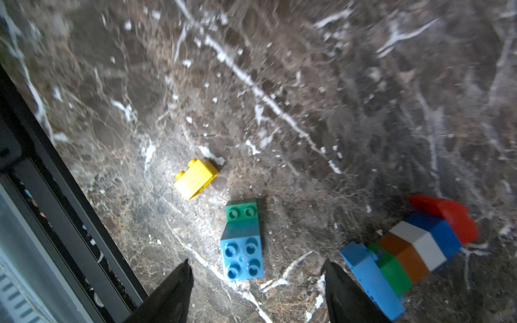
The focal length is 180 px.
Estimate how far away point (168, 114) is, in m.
0.192
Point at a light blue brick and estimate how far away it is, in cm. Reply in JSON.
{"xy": [243, 259], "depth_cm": 14.2}
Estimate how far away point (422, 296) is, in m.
0.208
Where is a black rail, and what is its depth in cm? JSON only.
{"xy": [64, 195], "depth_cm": 19.4}
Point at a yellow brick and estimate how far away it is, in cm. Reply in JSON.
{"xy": [195, 178], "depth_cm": 16.5}
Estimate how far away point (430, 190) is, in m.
0.202
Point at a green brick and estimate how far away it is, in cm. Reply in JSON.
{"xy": [242, 213], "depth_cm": 17.8}
